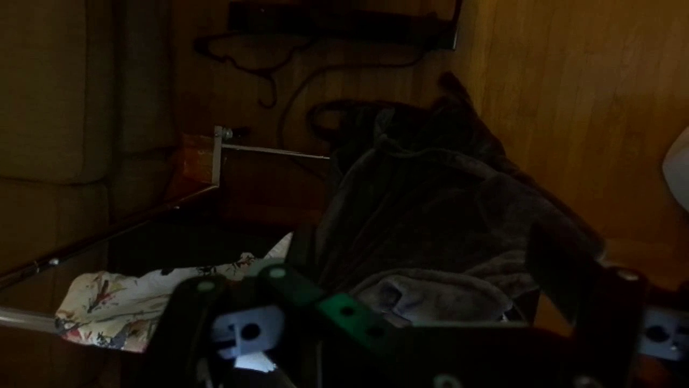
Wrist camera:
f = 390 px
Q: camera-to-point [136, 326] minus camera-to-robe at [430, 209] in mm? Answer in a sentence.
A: I'd say -384 millimeters.
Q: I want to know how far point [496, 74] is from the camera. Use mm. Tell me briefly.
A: About 1229 millimeters from the camera.
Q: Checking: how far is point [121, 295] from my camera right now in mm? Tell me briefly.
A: Roughly 496 millimeters from the viewpoint.
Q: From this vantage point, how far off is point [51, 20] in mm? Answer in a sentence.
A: Its depth is about 808 millimeters.
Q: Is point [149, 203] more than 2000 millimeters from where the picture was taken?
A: nope
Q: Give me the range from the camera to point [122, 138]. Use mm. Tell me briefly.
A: About 1045 millimeters.
